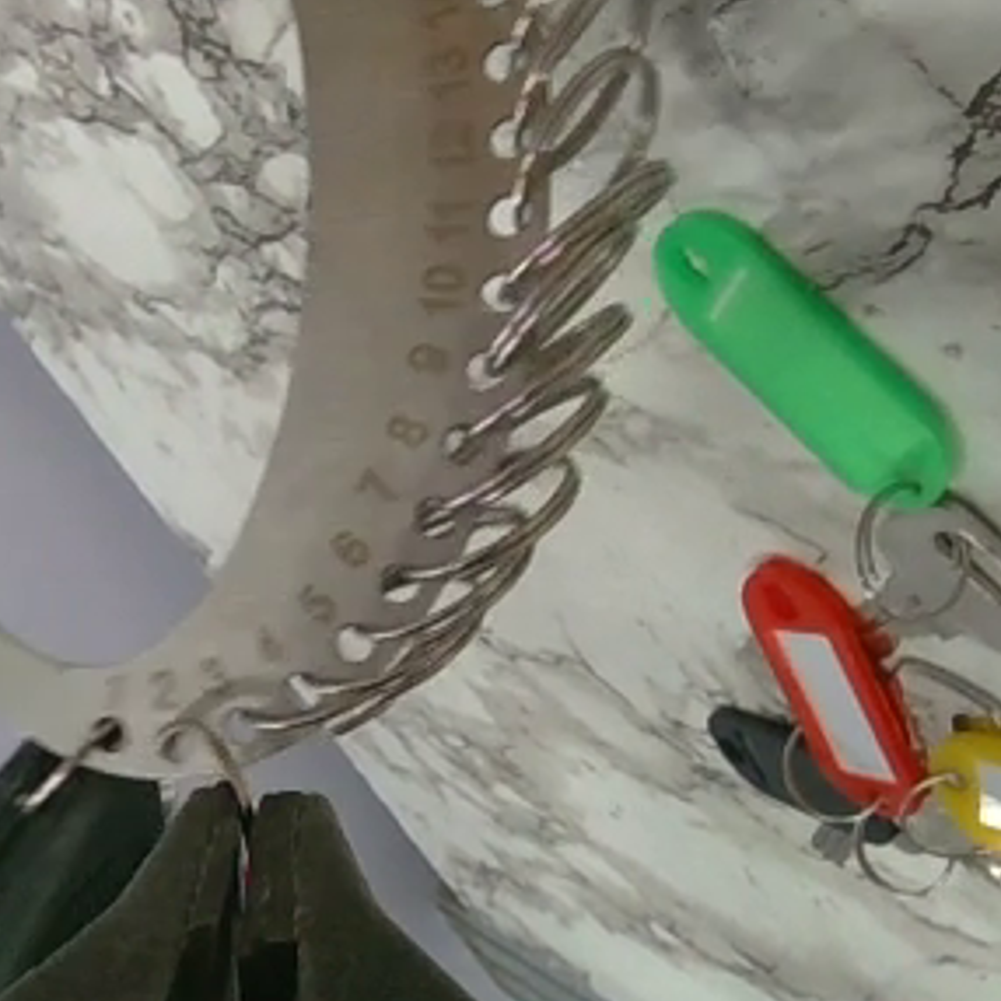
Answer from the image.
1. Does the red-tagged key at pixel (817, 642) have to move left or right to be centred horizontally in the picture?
Left.
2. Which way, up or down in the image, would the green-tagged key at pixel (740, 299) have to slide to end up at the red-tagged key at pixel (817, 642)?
Down.
